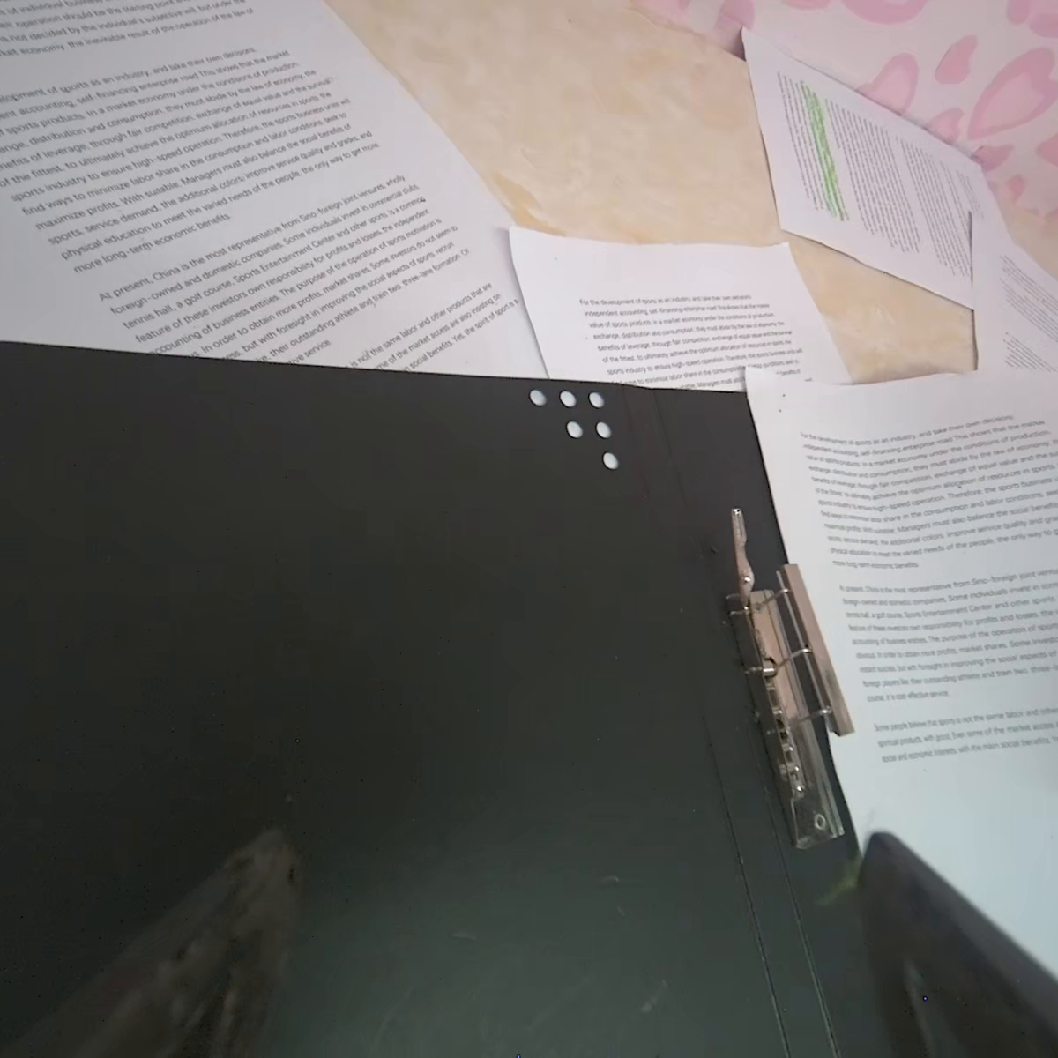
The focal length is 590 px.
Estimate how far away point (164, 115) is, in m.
0.242
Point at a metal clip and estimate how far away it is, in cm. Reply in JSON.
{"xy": [783, 648], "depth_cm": 26.6}
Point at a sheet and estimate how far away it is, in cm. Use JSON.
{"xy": [166, 174], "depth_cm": 23.4}
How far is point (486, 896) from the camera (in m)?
0.187
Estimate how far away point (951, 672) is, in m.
0.298
